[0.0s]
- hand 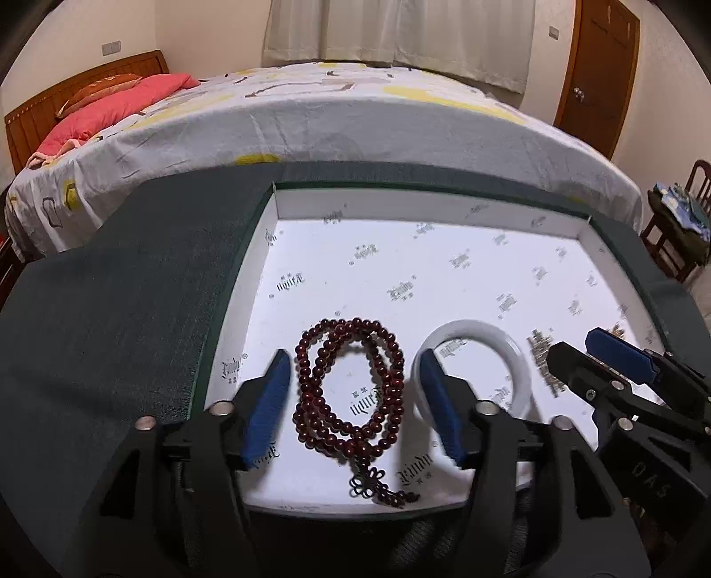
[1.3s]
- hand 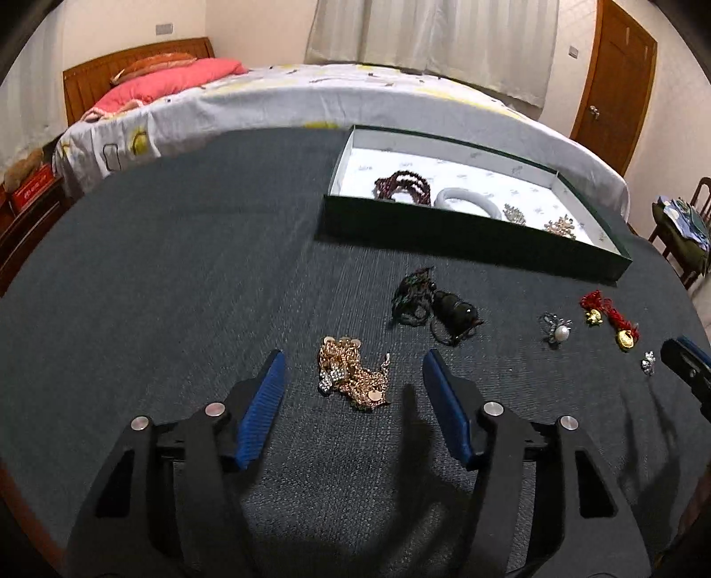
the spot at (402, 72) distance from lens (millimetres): 1354
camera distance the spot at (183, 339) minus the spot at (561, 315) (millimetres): -33
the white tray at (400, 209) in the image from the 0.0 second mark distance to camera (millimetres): 219
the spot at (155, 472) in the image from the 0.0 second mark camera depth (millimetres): 45
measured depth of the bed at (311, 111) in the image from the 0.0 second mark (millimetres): 337
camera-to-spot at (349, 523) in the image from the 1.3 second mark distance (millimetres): 85
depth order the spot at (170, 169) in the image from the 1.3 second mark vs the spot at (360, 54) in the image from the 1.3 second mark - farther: spot at (360, 54) in the image from the 1.3 second mark
